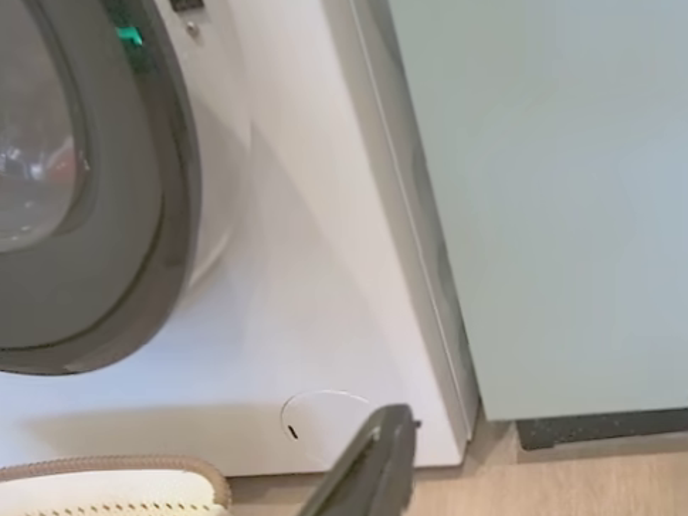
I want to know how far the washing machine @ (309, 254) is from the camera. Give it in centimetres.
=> About 59.6 cm.
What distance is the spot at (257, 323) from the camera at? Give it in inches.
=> Depth: 25.8 in.
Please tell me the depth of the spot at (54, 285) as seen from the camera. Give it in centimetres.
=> Close to 64.2 cm.
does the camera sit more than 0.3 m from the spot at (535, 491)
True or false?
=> true
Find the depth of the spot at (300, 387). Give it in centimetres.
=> I'd say 69.0 cm.
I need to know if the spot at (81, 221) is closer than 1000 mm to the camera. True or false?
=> true
